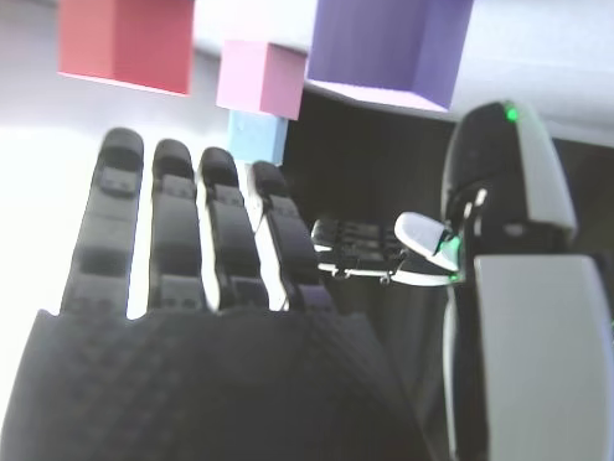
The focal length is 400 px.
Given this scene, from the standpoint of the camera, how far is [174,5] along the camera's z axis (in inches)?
9.52

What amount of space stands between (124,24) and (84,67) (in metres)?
0.037

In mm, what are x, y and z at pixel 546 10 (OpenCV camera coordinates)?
(106, -98, 176)

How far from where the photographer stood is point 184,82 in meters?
0.263

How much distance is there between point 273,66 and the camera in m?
0.374

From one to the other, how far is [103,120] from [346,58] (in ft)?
1.205

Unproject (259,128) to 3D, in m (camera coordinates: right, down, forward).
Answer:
(-0.046, -0.100, 0.397)

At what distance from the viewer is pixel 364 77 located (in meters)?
0.152

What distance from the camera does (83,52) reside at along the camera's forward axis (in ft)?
0.758

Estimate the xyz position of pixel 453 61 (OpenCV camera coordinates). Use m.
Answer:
(0.059, -0.069, 0.163)

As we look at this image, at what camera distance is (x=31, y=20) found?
1.140 ft

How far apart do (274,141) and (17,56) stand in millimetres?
241

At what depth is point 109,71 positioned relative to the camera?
22.2 centimetres

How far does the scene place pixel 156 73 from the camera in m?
0.245

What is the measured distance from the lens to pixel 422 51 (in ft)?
0.467
